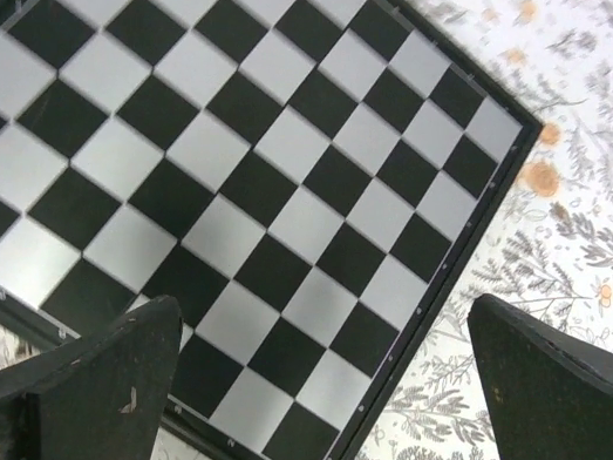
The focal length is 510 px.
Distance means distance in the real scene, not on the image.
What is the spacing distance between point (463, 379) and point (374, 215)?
13.4 cm

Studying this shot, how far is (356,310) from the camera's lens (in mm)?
311

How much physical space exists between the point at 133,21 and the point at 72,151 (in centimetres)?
8.5

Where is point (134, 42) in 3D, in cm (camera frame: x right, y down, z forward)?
(-9.9, -10.7, 29.8)

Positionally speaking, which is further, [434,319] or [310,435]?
[434,319]

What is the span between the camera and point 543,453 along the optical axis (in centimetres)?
9.6

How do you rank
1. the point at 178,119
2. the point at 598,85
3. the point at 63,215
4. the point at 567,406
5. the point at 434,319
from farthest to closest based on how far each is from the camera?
the point at 598,85, the point at 434,319, the point at 178,119, the point at 63,215, the point at 567,406

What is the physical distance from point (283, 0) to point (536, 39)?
0.719 feet

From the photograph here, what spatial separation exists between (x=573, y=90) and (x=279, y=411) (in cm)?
34.7

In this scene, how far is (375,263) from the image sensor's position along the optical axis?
1.046 ft

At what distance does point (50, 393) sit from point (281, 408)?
0.224 meters

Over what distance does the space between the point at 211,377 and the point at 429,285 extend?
0.148 m

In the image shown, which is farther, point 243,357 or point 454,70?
point 454,70

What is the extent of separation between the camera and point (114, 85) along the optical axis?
291mm

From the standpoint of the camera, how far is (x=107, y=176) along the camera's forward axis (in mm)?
283

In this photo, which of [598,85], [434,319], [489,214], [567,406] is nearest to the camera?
[567,406]

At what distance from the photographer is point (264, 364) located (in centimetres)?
29.1

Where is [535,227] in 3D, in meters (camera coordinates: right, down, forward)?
(0.176, -0.002, 0.383)

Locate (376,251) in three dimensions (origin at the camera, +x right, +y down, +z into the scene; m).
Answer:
(0.045, 0.014, 0.320)

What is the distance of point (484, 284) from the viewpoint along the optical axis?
0.363 m

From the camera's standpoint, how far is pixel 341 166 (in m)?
0.322

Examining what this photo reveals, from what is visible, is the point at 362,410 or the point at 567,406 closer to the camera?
the point at 567,406

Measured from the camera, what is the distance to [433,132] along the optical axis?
34.5 cm
